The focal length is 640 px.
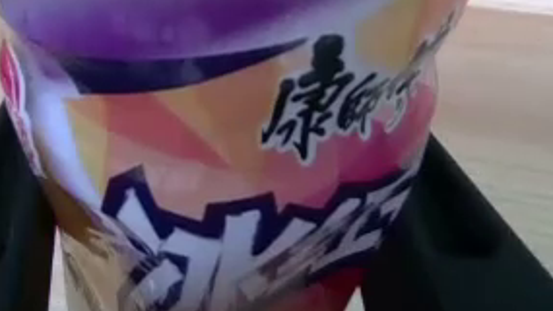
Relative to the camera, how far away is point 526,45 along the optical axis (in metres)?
0.386

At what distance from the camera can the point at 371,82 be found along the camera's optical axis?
0.072 metres

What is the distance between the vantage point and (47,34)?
0.064 metres

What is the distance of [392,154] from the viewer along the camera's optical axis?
0.082 meters

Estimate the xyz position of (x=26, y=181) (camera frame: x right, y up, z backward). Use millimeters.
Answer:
(-36, -4, -89)

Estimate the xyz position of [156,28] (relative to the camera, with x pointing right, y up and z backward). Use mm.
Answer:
(-12, 12, -60)

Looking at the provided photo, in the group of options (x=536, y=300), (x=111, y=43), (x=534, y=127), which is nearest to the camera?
(x=111, y=43)

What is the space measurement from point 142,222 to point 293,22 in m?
0.031

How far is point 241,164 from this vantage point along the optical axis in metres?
0.072

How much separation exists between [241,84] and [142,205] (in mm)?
20

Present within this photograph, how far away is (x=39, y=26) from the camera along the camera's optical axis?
6.4cm

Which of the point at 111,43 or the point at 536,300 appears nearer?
the point at 111,43

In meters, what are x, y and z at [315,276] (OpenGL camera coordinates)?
(0.005, -0.016, -0.089)

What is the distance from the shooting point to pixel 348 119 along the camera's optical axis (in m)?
0.073

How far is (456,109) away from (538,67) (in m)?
0.063

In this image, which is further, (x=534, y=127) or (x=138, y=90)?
(x=534, y=127)

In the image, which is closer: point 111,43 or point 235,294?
point 111,43

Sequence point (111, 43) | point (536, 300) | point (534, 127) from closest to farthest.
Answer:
point (111, 43)
point (536, 300)
point (534, 127)

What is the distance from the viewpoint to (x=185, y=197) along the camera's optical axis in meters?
0.074

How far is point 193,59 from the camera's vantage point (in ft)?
0.205
